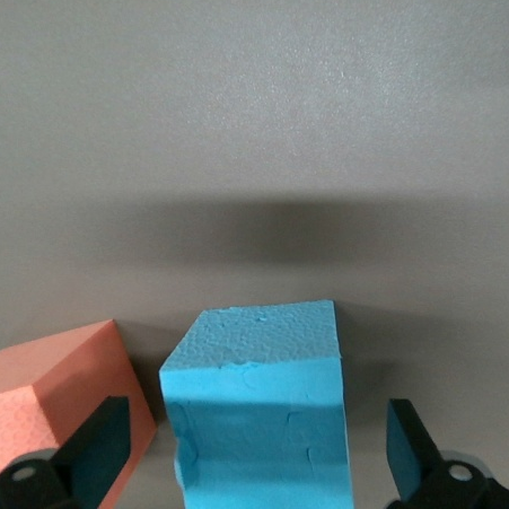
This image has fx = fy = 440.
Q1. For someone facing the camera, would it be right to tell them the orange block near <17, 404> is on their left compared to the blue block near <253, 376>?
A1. No.

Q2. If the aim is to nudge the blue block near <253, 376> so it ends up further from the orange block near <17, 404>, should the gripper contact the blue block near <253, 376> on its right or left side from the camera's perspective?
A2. Left.

